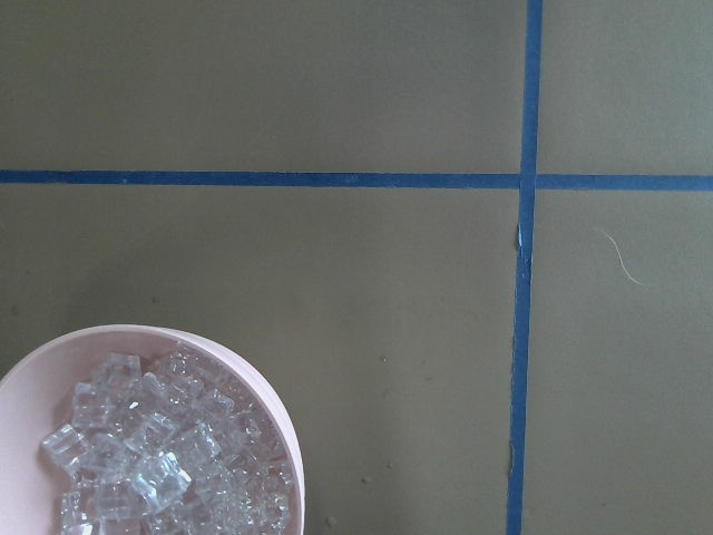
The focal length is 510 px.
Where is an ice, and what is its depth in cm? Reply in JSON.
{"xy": [65, 446], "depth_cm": 34.5}
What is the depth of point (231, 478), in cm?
33.4
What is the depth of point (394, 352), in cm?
36.8
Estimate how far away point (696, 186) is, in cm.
34.4
